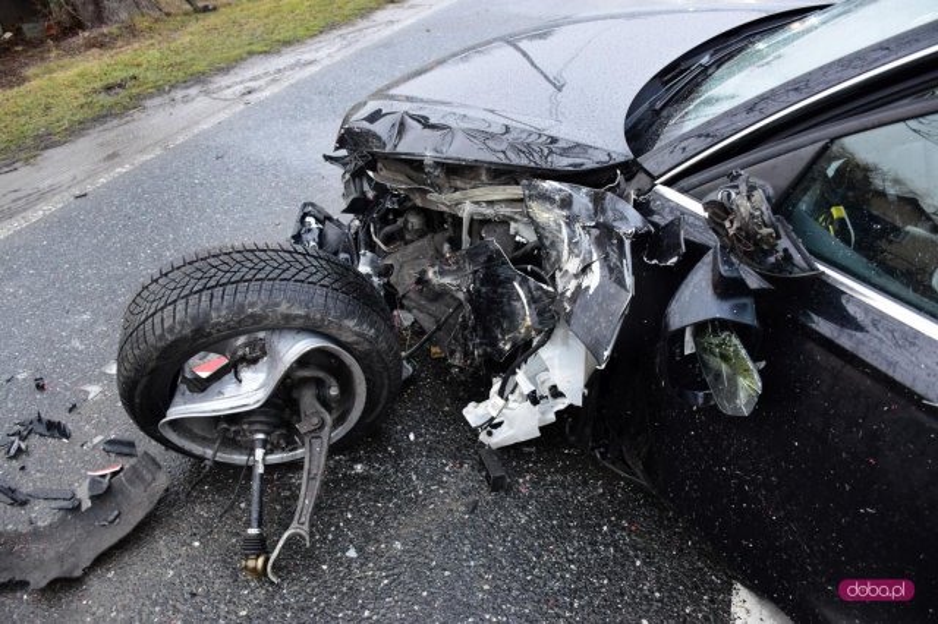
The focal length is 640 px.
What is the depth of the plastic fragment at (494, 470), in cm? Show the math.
Edge pixels: (484, 447), (501, 491)
Real size ≈ 15.4 cm
Apparent size = √((501 − 484)² + (491 − 447)²) = 47 px
Distance from the camera = focal length × real size ÷ apparent size = 640 × 15.4 ÷ 47 = 209.7 cm
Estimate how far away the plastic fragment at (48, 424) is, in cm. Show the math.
Edge pixels: (30, 420), (71, 437)
Real size ≈ 16.0 cm
Apparent size = √((71 − 30)² + (437 − 420)²) = 44 px
Distance from the camera = focal length × real size ÷ apparent size = 640 × 16.0 ÷ 44 = 232.7 cm
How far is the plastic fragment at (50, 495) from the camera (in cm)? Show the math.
Edge pixels: (26, 494), (74, 494)
Real size ≈ 14.7 cm
Apparent size = 74 − 26 = 48 px
Distance from the camera = focal length × real size ÷ apparent size = 640 × 14.7 ÷ 48 = 196.0 cm
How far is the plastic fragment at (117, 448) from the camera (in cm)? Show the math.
Edge pixels: (102, 444), (137, 449)
Real size ≈ 12.1 cm
Apparent size = √((137 − 102)² + (449 − 444)²) = 35 px
Distance from the camera = focal length × real size ÷ apparent size = 640 × 12.1 ÷ 35 = 221.3 cm
